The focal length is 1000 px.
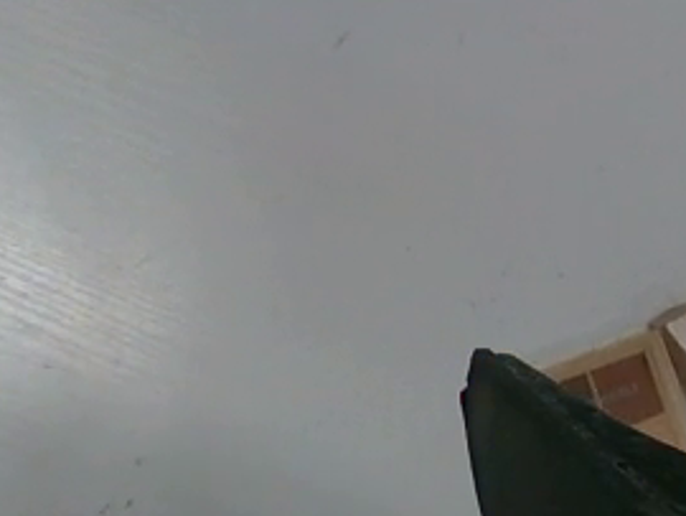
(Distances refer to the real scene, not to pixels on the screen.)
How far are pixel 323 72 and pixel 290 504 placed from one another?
167 millimetres

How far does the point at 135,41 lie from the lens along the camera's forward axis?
0.378 meters

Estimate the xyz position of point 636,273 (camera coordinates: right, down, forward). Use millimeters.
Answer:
(118, 6, 420)

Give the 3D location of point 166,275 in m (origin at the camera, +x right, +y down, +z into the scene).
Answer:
(-0.067, 0.007, 0.370)

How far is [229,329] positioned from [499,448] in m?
0.249

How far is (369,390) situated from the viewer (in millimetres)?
385

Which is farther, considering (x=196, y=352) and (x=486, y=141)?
(x=486, y=141)

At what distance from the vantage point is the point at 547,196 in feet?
1.359

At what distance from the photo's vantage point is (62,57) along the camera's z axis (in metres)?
0.369

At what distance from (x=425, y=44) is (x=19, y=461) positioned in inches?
8.91

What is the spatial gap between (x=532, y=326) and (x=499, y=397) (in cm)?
27.8

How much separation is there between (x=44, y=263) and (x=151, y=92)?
0.077 metres

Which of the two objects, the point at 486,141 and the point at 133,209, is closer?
the point at 133,209

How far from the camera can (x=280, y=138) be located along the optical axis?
388mm

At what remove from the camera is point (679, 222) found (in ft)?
1.405

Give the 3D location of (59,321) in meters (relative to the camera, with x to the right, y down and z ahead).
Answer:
(-0.104, 0.023, 0.358)

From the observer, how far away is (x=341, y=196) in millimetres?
392

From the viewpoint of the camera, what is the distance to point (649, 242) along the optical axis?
42.4 cm

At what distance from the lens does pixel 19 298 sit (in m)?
0.355

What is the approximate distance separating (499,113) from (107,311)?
0.176 meters
